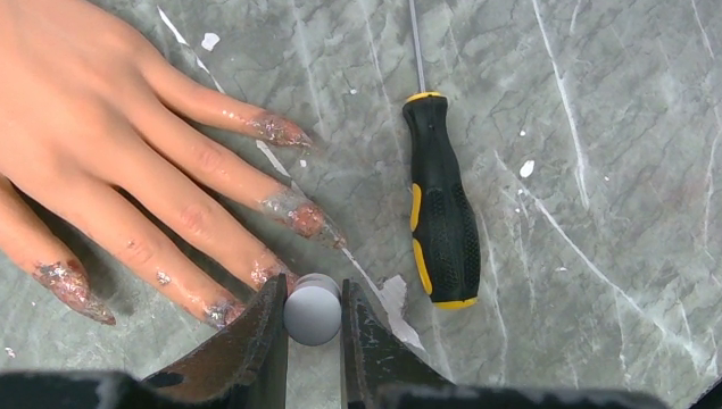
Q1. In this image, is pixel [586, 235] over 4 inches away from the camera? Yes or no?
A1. yes

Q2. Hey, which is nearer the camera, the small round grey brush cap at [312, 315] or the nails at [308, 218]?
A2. small round grey brush cap

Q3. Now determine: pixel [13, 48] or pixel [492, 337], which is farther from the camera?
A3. pixel [492, 337]

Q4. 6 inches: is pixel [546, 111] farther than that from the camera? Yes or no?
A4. yes

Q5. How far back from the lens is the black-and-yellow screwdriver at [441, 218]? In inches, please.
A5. 7.3

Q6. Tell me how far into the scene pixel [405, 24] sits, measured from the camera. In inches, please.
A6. 8.3

